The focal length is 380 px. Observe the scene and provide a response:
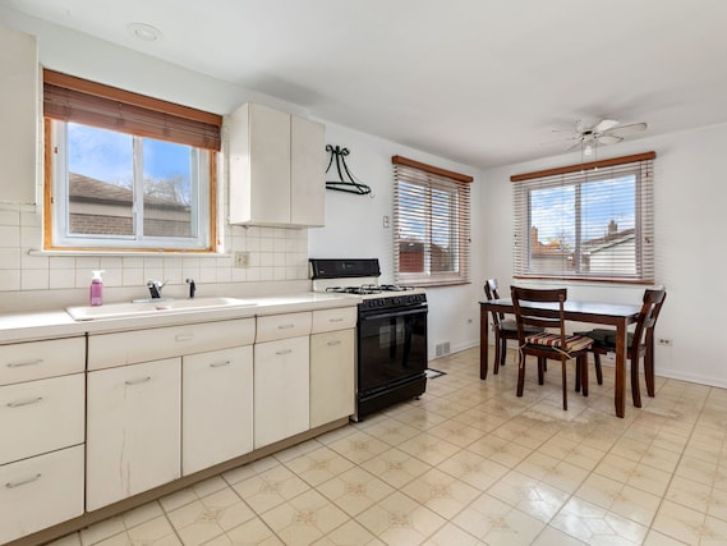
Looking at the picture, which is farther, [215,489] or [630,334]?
[630,334]

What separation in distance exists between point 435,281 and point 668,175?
2.50 metres

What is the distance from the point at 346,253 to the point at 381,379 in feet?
3.93

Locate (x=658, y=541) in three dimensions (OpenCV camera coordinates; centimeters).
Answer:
(122, 111, 157)

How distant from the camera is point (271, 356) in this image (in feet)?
7.21

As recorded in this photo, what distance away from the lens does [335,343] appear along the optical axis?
2.52 metres

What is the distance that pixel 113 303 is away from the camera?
6.96 ft

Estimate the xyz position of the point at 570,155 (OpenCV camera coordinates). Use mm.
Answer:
(2378, -1352, 4362)

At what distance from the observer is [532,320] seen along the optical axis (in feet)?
10.7

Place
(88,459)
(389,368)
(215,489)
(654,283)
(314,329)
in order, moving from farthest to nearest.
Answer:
1. (654,283)
2. (389,368)
3. (314,329)
4. (215,489)
5. (88,459)

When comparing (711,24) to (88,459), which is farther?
(711,24)

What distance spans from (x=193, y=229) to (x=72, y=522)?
5.63 ft

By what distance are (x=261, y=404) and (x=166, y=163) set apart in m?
1.69

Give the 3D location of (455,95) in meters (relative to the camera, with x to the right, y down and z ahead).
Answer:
(0.69, -1.34, 2.84)

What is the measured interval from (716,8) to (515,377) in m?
3.00

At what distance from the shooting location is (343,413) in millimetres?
2568

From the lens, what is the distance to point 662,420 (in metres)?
2.78

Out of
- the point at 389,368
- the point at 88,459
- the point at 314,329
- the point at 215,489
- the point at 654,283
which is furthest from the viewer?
the point at 654,283

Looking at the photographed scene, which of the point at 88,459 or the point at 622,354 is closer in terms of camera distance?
the point at 88,459

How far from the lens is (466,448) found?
7.70ft

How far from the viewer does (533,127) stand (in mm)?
3506

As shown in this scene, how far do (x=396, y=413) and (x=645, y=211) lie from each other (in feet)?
10.8

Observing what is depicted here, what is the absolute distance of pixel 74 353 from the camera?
154cm
